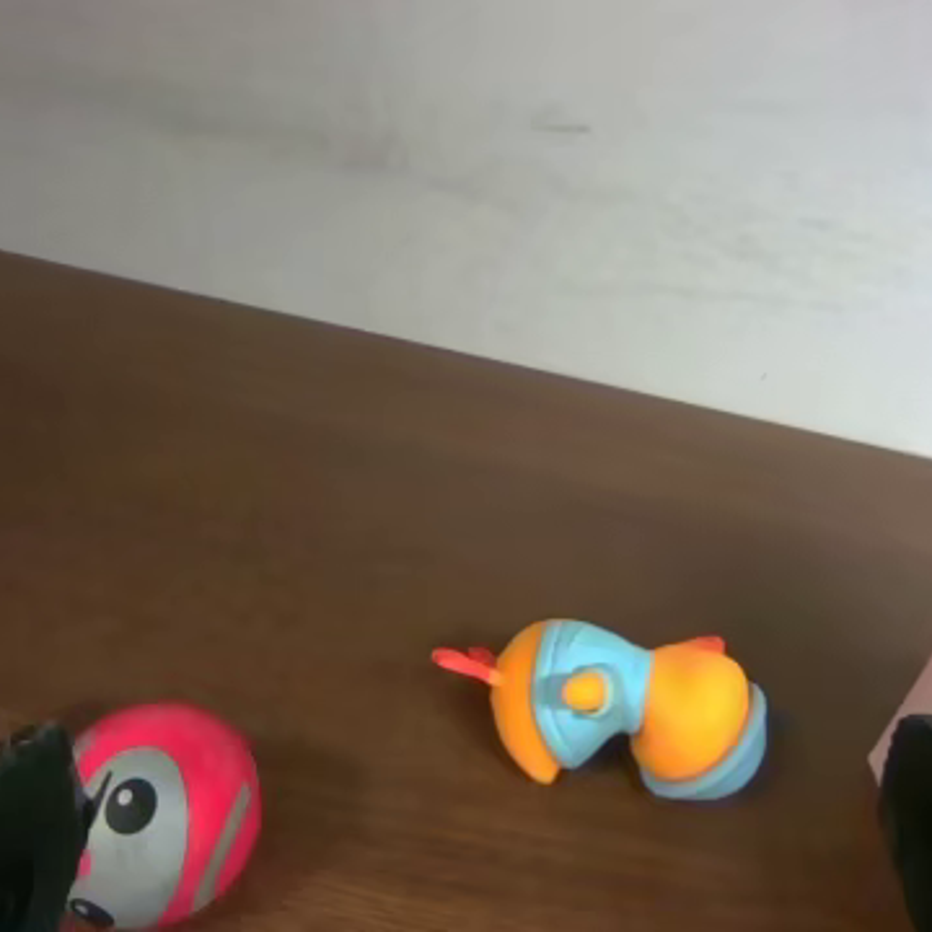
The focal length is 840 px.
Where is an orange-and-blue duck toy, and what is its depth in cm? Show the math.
Position in the image: (583, 687)
Edge pixels: (494, 694), (764, 725)
Size in pixels = √((764 - 494)² + (725 - 694)²) = 272 px
Actual size ≈ 9.6 cm
Depth = focal length · actual size / size in pixels = 840 · 9.6 / 272 = 29.6 cm
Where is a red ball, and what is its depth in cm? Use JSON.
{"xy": [164, 762], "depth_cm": 21.7}
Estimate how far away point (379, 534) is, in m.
0.416
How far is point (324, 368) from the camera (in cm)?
56.3
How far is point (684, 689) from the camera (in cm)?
29.4
